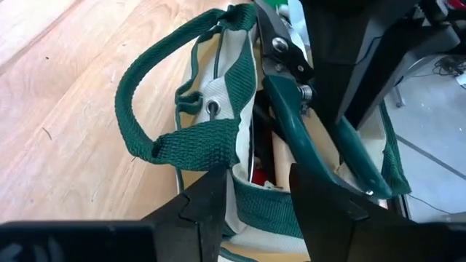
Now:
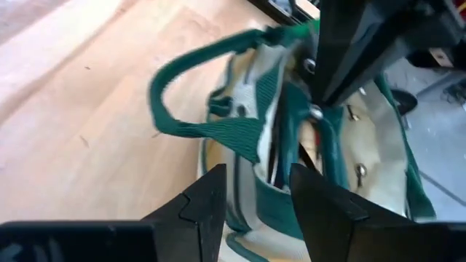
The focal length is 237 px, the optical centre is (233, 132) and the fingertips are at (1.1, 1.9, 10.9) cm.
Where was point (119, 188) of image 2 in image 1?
[89, 181]
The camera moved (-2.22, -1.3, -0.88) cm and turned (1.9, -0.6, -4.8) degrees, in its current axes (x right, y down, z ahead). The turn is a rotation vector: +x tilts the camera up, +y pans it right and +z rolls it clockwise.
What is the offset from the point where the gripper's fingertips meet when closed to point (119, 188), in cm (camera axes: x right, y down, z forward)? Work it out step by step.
Same point in image 1: (89, 181)
Lens distortion: small
With the camera's turn undone = (89, 181) rotated by (-1.9, 0.6, 4.8) degrees = (88, 177)
Parallax in x = 88 − 119 = -31 px
Pixels from centre = 88 − 233 = -145 px
Depth = (focal length × move right − pixels from centre × move ahead) ÷ parallax = (237 × (-2.22) − (-145) × (-0.88)) ÷ (-31) = (-526.14 − 127.6) ÷ (-31) = -653.74 ÷ (-31) = 21.1 cm
Right of the camera ≈ -10.3 cm
Down from the camera ≈ 5.0 cm
From the fingertips = (right, down, depth) − fingertips = (-10.3, 5.0, 21.1) − (1.1, 1.9, 10.9) = (-11.4, 3.1, 10.2) cm
Would closing now pinch that exact spot? no
